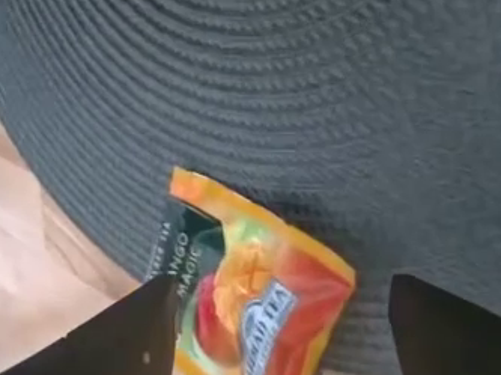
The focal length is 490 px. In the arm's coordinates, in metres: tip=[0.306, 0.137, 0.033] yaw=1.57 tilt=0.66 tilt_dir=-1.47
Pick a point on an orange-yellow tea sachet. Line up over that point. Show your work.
Orange-yellow tea sachet: pixel (265, 283)
Spot straight below the gripper: (364, 234)
Error right in the image ≈ -0.022 m
Error up in the image ≈ -0.016 m
Image right, in the arm's axes = (cos(yaw), sin(yaw)) = (cos(1.57), sin(1.57)) = (0.001, 1.000)
Image up, in the arm's axes = (-sin(yaw), cos(yaw)) = (-1.000, 0.001)
Move = error right * image right + error up * image up = -0.022 * (0.001, 1.000) + (-0.016) * (-1.000, 0.001) = (0.016, -0.022) m
Target = tip + move = (0.306, 0.137) + (0.016, -0.022) = (0.322, 0.115) m
Distance to move = sqrt(0.016^2 + (-0.022)^2) = 0.027 m
Lined up before moving (within 0.02 m)? 0.027 >= 0.02, so no
